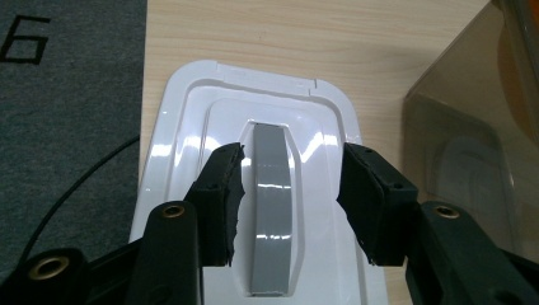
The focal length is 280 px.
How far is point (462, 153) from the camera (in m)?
0.203
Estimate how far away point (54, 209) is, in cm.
68.7
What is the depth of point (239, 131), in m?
0.226
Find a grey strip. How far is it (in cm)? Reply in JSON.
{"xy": [270, 158], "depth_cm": 20.5}
